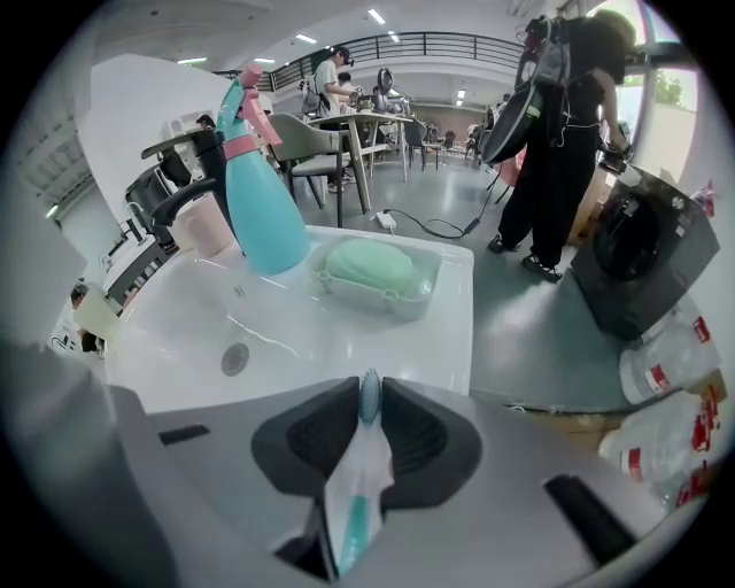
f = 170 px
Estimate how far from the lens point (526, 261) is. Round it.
86 cm
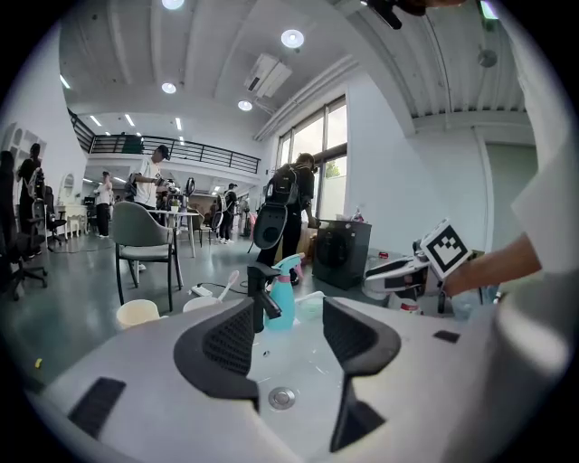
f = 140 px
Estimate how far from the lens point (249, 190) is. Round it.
648 cm
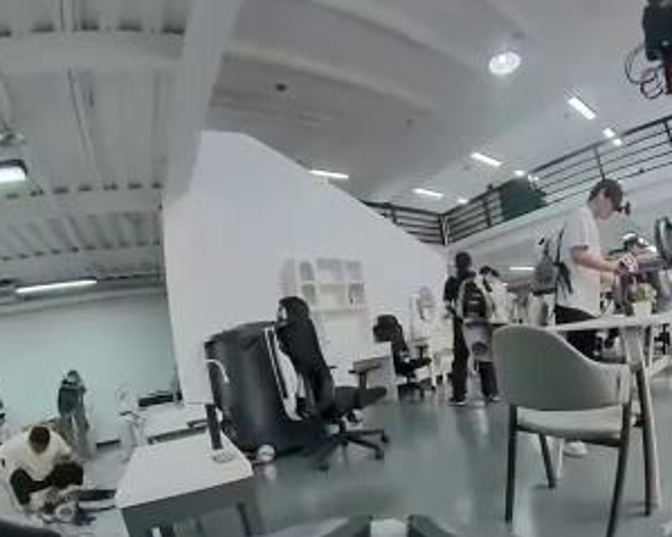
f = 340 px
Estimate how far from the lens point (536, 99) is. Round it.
559 cm
